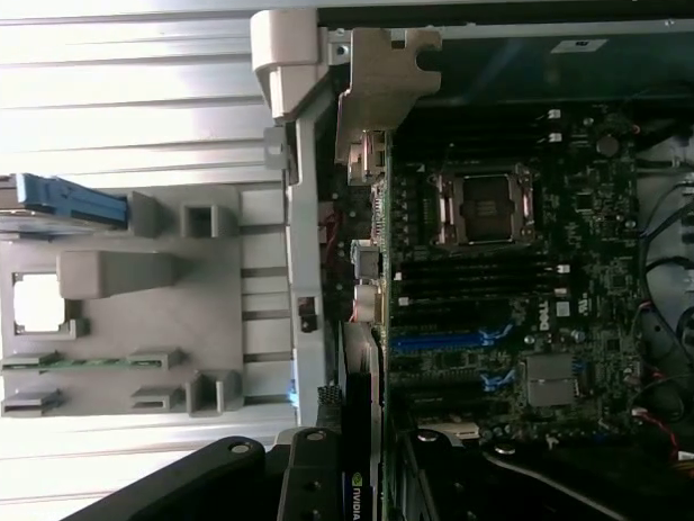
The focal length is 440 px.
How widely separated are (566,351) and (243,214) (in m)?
0.323

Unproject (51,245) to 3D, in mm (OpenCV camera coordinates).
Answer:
(-271, -13, 400)

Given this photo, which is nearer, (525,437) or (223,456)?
(223,456)

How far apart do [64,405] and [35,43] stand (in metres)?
0.338

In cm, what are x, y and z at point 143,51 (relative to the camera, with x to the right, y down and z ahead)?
(-18.9, -19.5, 40.9)

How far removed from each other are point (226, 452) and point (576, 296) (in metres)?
0.390

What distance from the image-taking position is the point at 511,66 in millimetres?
320

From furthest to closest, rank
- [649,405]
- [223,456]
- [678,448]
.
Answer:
[649,405]
[678,448]
[223,456]

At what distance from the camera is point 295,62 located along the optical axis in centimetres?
24.5

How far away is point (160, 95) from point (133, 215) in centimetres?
12.4

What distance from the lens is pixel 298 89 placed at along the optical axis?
0.248 meters

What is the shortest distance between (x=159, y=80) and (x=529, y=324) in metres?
0.409

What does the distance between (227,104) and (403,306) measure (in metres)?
0.247

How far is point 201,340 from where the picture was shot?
0.408 metres

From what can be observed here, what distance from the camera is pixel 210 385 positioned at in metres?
0.393

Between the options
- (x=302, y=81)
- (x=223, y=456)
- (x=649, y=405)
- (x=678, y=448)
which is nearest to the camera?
(x=223, y=456)

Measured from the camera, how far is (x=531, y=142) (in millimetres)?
399

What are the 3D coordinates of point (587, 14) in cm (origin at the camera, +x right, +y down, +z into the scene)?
(13.6, -14.0, 25.2)

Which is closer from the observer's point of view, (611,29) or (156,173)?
(611,29)

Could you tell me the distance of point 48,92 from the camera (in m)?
0.408

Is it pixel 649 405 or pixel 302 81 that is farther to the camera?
pixel 649 405

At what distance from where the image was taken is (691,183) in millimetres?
412

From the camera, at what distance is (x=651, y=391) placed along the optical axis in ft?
1.328
